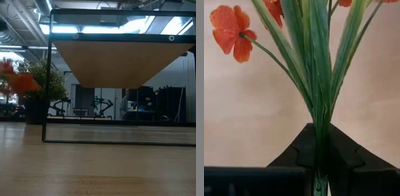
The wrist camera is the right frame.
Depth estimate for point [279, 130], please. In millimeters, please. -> around 186 millimeters
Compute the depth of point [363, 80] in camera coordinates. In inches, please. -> around 8.6 inches
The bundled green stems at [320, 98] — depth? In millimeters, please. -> around 92 millimeters
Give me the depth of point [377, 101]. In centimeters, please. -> around 21.6 centimeters
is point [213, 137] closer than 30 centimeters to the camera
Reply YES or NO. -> YES
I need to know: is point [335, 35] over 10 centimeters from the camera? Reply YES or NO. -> YES
